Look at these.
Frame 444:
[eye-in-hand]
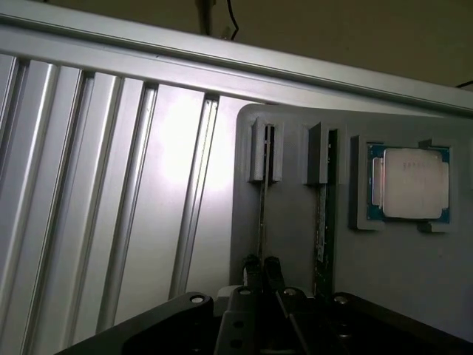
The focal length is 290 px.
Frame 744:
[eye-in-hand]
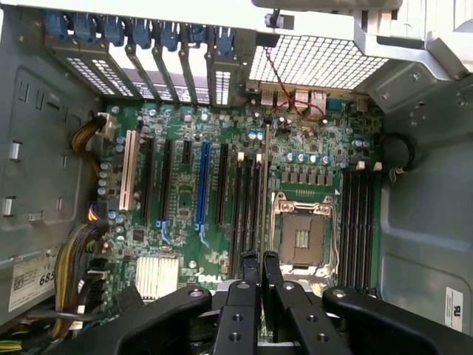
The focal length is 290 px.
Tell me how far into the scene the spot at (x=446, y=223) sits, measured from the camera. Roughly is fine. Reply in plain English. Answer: The camera depth at the spot at (x=446, y=223) is 238 millimetres.
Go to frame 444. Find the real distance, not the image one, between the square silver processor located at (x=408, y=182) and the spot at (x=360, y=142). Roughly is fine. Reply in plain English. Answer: Going straight from the square silver processor located at (x=408, y=182) to the spot at (x=360, y=142) covers 38 millimetres.
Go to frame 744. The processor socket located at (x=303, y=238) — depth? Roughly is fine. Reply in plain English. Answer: The processor socket located at (x=303, y=238) appears at a camera distance of 329 millimetres.
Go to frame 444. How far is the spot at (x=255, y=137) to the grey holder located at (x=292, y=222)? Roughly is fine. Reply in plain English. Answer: Going straight from the spot at (x=255, y=137) to the grey holder located at (x=292, y=222) covers 58 millimetres.
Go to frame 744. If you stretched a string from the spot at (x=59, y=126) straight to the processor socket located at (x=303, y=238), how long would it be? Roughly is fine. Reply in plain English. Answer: The estimated distance from the processor socket located at (x=303, y=238) to the spot at (x=59, y=126) is 267 millimetres.
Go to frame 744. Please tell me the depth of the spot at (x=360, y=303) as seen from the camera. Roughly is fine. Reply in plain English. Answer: Along the camera's viewing axis, the spot at (x=360, y=303) is 96 millimetres out.
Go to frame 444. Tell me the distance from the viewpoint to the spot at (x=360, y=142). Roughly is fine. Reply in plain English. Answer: In camera coordinates, the spot at (x=360, y=142) has a depth of 181 millimetres.
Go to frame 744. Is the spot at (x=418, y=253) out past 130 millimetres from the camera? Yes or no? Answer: Yes.
